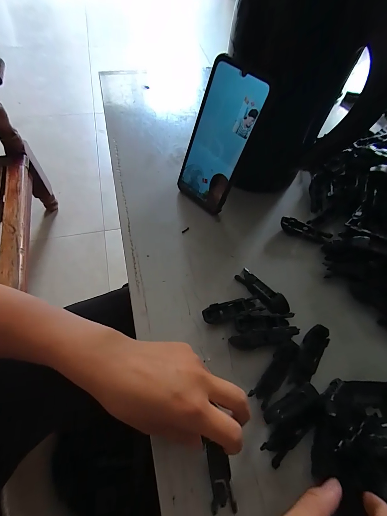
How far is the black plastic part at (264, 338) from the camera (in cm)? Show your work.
Opposite edges: (228, 342), (299, 331)
True size across the view ≈ 7.7 cm
Size in pixels = √((299 - 228)² + (342 - 331)²) = 72 px
Focal length ≈ 260 px
Distance from the camera = focal length · true size / size in pixels = 260 · 7.7 / 72 = 27.8 cm
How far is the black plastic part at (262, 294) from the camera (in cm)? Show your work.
Opposite edges: (242, 271), (287, 313)
True size across the view ≈ 7.5 cm
Size in pixels = √((287 - 242)² + (313 - 271)²) = 62 px
Distance from the camera = focal length · true size / size in pixels = 260 · 7.5 / 62 = 31.5 cm
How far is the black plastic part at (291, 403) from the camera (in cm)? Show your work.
Opposite edges: (263, 417), (315, 389)
True size across the view ≈ 5.6 cm
Size in pixels = √((315 - 263)² + (417 - 389)²) = 59 px
Distance from the camera = focal length · true size / size in pixels = 260 · 5.6 / 59 = 24.7 cm
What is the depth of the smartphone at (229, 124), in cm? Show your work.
Opposite edges: (243, 73), (193, 200)
True size across the view ≈ 16.9 cm
Size in pixels = √((243 - 193)² + (200 - 73)²) = 136 px
Distance from the camera = focal length · true size / size in pixels = 260 · 16.9 / 136 = 32.3 cm
